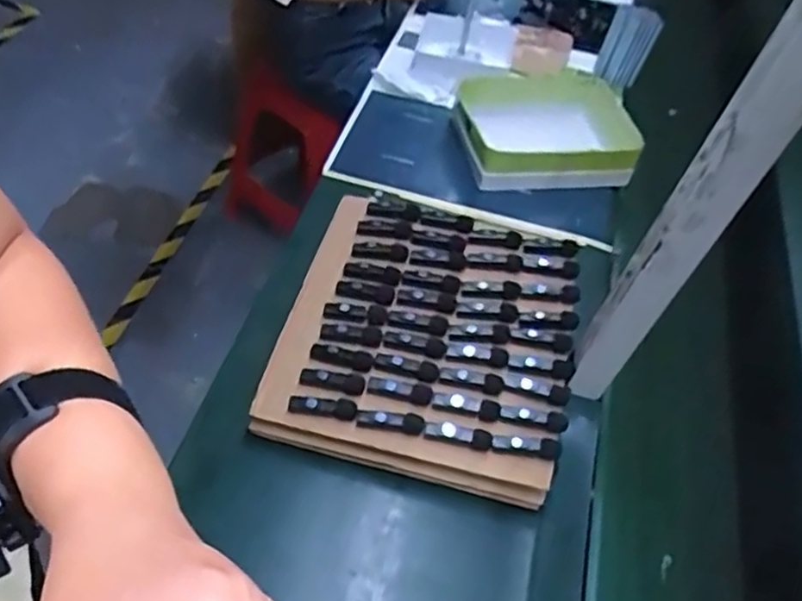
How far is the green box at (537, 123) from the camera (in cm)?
100.9
